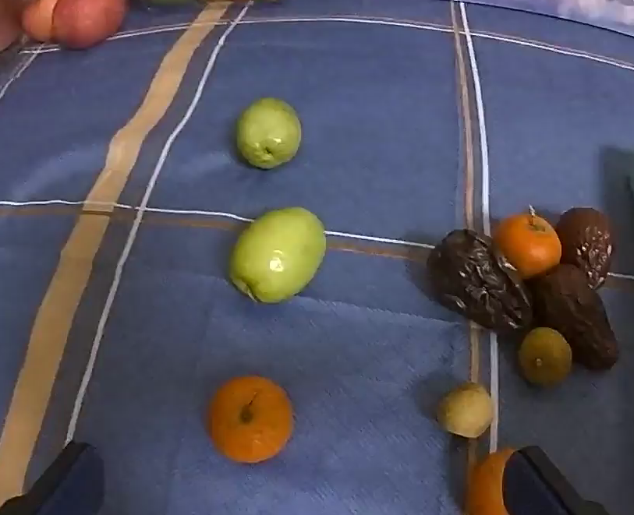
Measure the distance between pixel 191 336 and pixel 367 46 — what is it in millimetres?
262

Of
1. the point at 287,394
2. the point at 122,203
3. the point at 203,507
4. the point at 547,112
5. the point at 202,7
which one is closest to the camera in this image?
the point at 203,507

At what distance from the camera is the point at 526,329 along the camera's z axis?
213mm

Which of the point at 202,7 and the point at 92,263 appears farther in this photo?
the point at 202,7

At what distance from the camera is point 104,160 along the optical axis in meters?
0.304

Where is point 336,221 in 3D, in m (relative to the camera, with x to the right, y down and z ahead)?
(0.011, -0.019, 0.259)

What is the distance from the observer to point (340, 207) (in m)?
0.265

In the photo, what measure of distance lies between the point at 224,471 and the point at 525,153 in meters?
0.252

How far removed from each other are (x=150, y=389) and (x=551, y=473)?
7.23 inches

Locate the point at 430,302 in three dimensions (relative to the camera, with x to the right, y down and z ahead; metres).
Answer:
(0.055, 0.022, 0.229)

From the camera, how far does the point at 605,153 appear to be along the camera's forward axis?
27.7cm

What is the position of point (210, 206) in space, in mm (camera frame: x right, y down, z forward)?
(-62, -30, 272)

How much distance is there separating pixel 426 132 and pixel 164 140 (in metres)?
0.173

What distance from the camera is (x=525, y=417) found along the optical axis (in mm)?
194

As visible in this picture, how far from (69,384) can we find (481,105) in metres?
0.306

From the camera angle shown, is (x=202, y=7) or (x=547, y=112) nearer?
(x=547, y=112)

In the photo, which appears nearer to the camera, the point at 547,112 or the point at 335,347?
the point at 335,347

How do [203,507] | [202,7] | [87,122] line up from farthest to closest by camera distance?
[202,7]
[87,122]
[203,507]

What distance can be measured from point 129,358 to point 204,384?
43 mm

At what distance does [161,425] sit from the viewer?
0.664 feet

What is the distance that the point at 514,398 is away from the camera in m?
0.199

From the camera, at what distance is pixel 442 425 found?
0.600ft

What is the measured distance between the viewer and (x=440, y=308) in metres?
0.227
